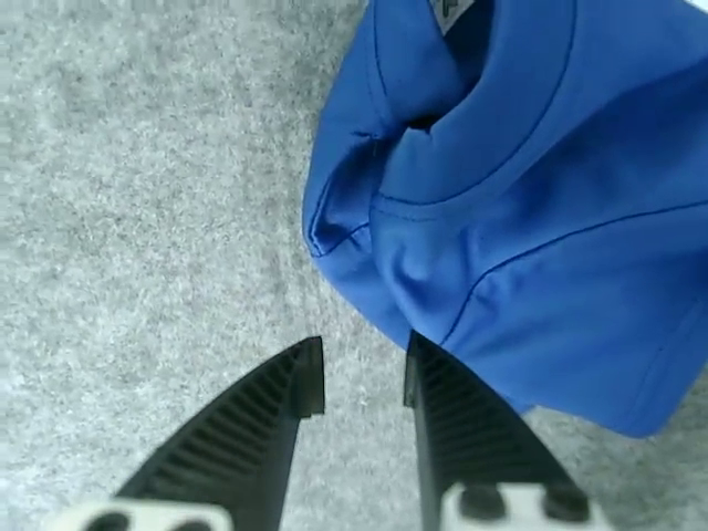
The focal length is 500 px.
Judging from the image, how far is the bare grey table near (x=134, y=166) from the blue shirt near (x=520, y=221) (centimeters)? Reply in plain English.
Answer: The segment joining the bare grey table near (x=134, y=166) and the blue shirt near (x=520, y=221) has a length of 12.9 cm.
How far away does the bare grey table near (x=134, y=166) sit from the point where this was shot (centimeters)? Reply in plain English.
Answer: In camera coordinates, the bare grey table near (x=134, y=166) has a depth of 16.4 cm.
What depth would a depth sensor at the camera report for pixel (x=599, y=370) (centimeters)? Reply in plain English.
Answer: As far as I can tell, pixel (x=599, y=370) is 18.6 cm from the camera.
